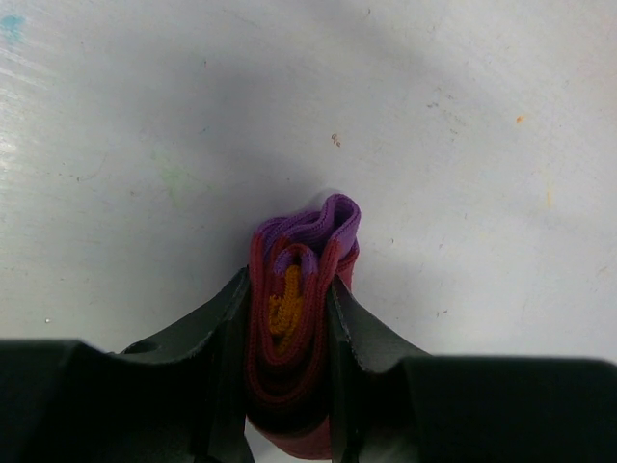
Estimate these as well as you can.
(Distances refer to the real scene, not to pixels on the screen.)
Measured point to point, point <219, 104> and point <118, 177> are 1.6 in apart.
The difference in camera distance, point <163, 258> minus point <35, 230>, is 0.9 in.
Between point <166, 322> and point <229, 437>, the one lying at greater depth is point <166, 322>.
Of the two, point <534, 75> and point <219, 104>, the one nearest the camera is point <219, 104>.
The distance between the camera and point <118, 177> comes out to 4.8 in.
